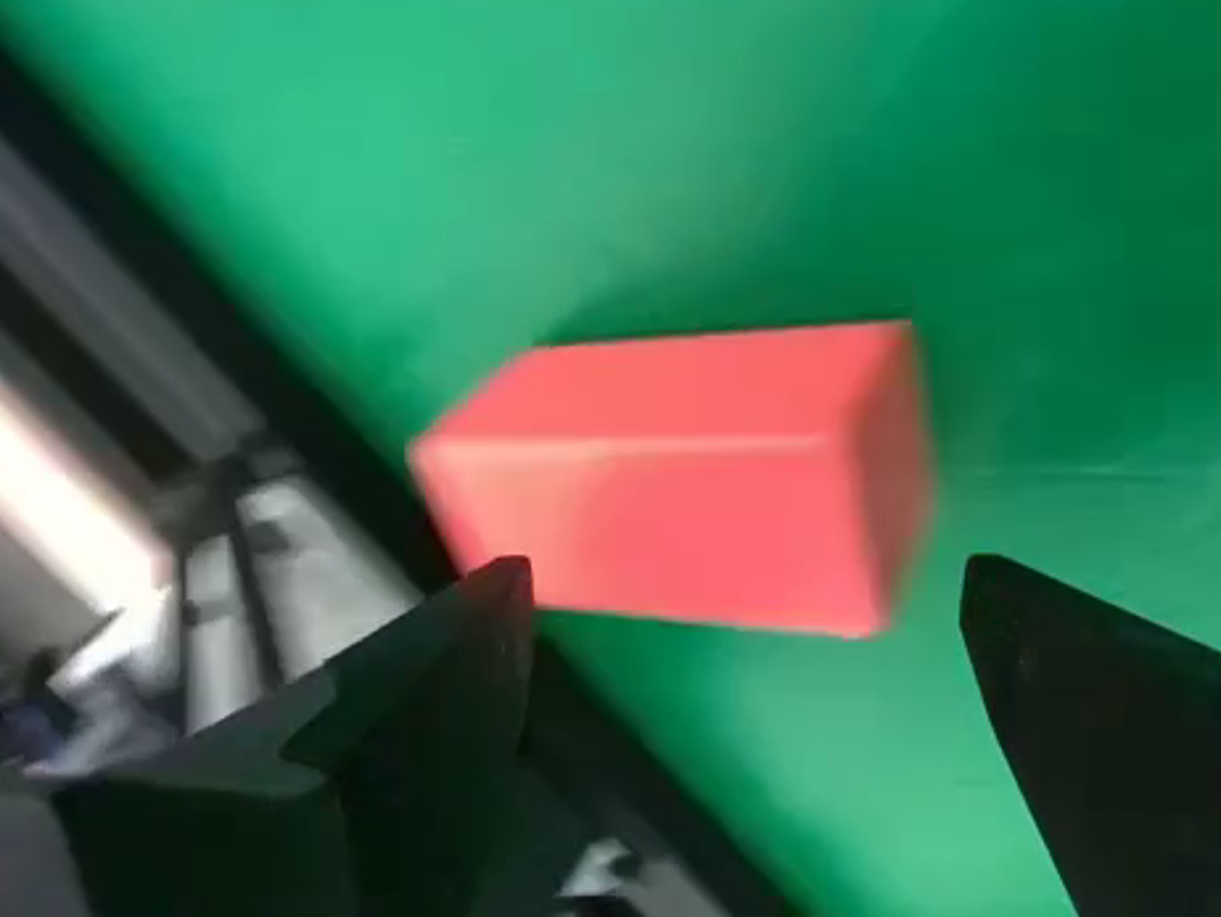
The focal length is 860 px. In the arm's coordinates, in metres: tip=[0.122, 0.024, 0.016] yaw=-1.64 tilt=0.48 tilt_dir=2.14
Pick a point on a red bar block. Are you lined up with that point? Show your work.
Red bar block: pixel (672, 482)
Spot straight below the gripper: (744, 599)
Error right in the picture ≈ -0.010 m
Error up in the picture ≈ 0.015 m
Picture right, in the arm's axes = (cos(yaw), sin(yaw)) = (cos(-1.64), sin(-1.64)) = (-0.069, -0.998)
Picture up, in the arm's axes = (-sin(yaw), cos(yaw)) = (0.998, -0.069)
Move = error right * picture right + error up * picture up = -0.010 * (-0.069, -0.998) + 0.015 * (0.998, -0.069) = (0.016, 0.009) m
New position = tip + move = (0.122, 0.024) + (0.016, 0.009) = (0.138, 0.033) m
Distance to move = sqrt(0.016^2 + 0.009^2) = 0.018 m
Lined up (within 0.02 m)? 0.018 < 0.02, so yes
